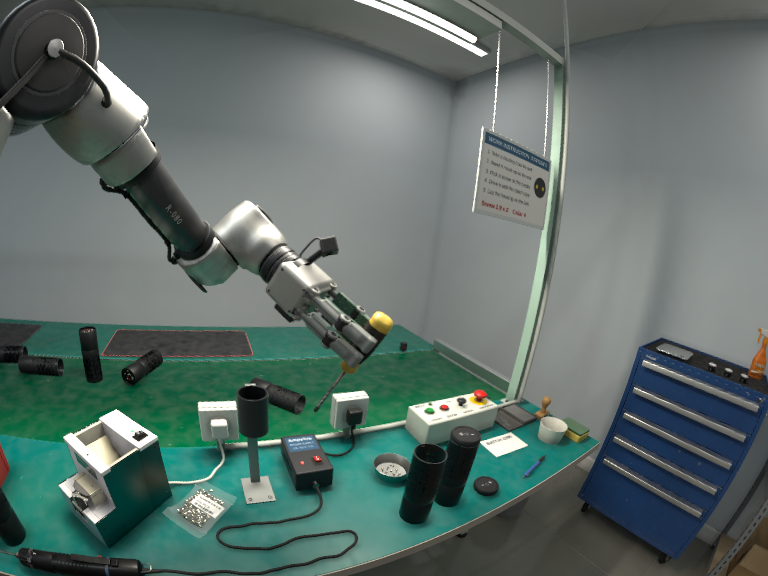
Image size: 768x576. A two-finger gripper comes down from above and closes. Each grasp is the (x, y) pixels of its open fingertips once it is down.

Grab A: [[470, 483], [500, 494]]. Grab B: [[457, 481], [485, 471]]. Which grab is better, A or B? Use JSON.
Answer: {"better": "A", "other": "misses"}

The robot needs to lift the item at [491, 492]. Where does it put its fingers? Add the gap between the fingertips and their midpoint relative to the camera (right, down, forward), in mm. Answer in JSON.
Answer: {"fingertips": [[468, 483], [501, 493]], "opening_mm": 82, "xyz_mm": [228, 451, 644]}

